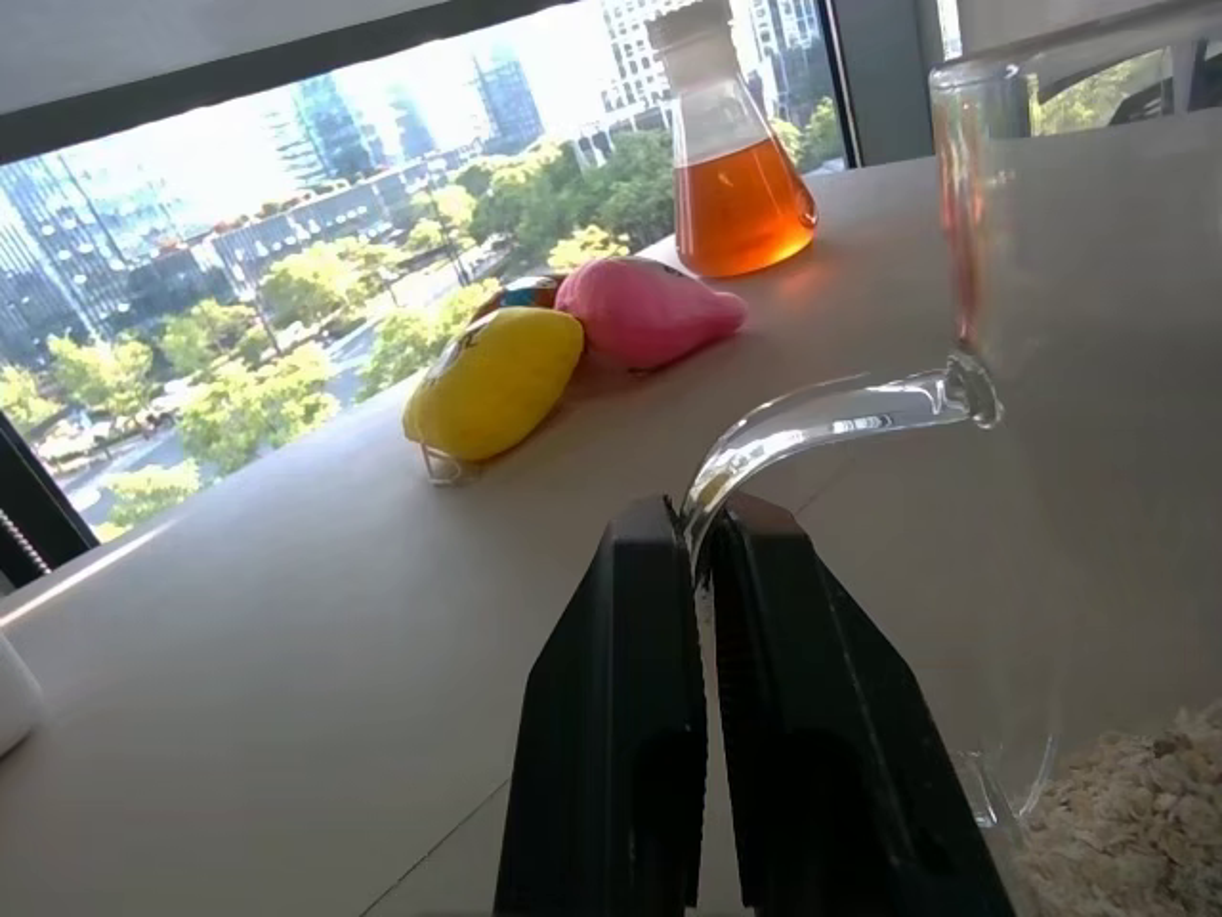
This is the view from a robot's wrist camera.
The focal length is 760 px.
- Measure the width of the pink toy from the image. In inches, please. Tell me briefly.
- Close to 2.1 inches.
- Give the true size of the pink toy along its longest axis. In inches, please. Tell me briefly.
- Around 3.3 inches long.
